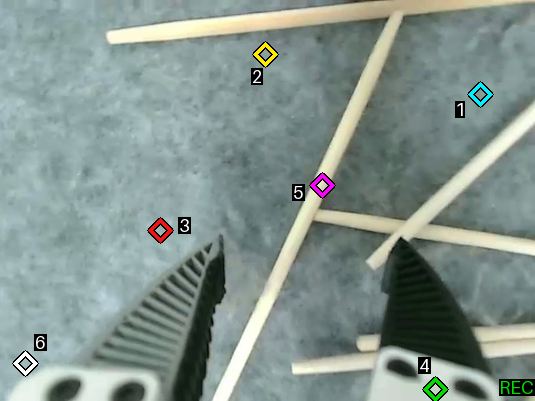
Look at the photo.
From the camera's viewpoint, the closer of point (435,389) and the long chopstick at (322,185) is point (435,389).
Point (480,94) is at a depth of 14.0 cm.
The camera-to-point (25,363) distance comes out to 14.8 cm.
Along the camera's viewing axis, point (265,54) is 13.9 cm out.
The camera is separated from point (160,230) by 14.3 cm.
